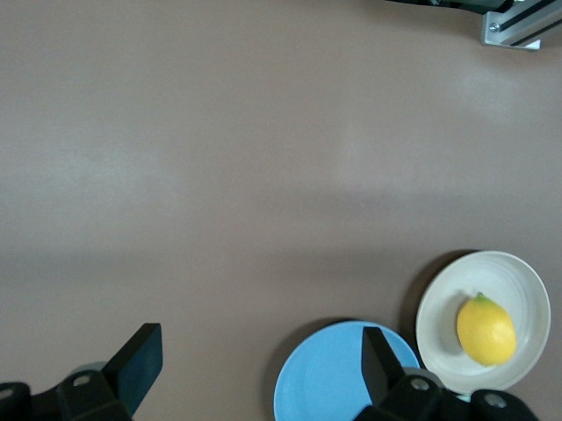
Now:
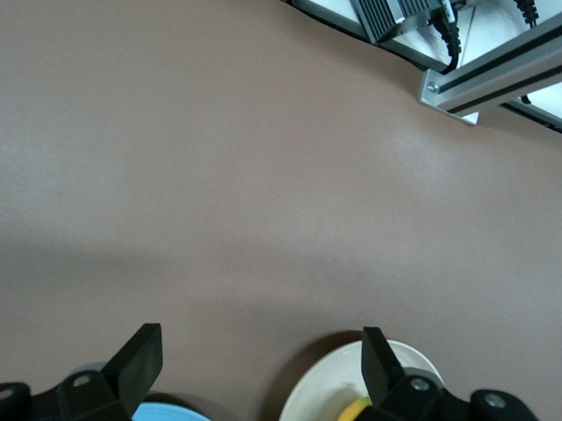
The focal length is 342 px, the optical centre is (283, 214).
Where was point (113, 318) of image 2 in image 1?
[286, 265]
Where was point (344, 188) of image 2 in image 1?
[431, 134]
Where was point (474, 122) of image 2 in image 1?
[537, 47]
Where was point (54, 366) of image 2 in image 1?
[257, 302]
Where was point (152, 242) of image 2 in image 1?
[299, 207]
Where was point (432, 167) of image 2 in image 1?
[503, 98]
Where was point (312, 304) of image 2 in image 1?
[422, 230]
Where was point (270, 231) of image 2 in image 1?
[381, 181]
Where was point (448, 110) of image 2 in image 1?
[511, 44]
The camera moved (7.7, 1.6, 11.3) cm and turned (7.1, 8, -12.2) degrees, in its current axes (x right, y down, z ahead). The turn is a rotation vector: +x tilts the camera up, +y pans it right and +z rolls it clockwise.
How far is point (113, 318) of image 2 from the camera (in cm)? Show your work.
Same point in image 1: (286, 265)
Lens distortion: small
Corrected for the turn = (286, 265) rotated by (-7.1, -8, 12.2) degrees = (222, 304)
Parallax in x = 222 - 113 = 109 px
Pixels from centre = 222 - 283 = -61 px
Depth = (focal length × move right - pixels from centre × move ahead) / parallax = (342 × 7.7 - (-61) × 11.3) / 109 = (2633.4 - (-689.3)) / 109 = 3322.7 / 109 = 30.5 cm
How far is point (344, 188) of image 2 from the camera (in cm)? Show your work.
Same point in image 1: (431, 134)
Lens distortion: small
Corrected for the turn = (431, 134) rotated by (-7.1, -8, 12.2) degrees = (384, 206)
Parallax in x = 384 - 344 = 40 px
Pixels from centre = 384 - 283 = 101 px
Depth = (focal length × move right - pixels from centre × move ahead) / parallax = (342 × 7.7 - 101 × 11.3) / 40 = (2633.4 - 1141.3) / 40 = 1492.1 / 40 = 37.3 cm
